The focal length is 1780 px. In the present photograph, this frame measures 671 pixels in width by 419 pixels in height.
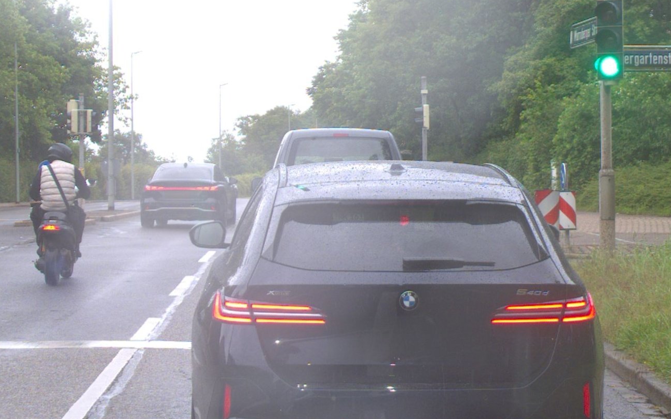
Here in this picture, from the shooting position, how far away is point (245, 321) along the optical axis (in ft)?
23.7

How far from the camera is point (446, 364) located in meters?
7.23

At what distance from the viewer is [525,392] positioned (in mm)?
7342

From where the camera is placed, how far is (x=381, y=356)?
722cm

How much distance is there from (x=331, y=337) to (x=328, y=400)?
255 mm

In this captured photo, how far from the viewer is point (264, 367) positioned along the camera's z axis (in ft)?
23.7

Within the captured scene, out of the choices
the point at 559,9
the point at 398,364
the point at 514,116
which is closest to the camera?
the point at 398,364

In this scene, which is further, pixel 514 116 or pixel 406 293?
pixel 514 116

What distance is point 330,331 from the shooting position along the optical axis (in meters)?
7.25

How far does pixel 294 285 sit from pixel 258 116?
712 mm

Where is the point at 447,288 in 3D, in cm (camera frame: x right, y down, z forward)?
(46, 32, 727)

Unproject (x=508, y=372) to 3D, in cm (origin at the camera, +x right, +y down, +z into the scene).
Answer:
(70, 65, 719)

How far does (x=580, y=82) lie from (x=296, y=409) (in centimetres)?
4907

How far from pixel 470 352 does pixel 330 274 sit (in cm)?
65

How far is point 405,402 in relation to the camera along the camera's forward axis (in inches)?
284

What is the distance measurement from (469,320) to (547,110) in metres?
46.6

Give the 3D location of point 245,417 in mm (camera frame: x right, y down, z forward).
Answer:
(-364, 837, 7238)

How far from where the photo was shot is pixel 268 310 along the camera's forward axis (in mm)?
7262

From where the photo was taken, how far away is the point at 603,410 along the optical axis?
7.11m

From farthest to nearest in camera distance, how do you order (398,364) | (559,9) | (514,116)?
(514,116) → (559,9) → (398,364)

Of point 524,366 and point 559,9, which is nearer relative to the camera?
point 524,366

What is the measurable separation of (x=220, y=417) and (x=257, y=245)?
0.72 m
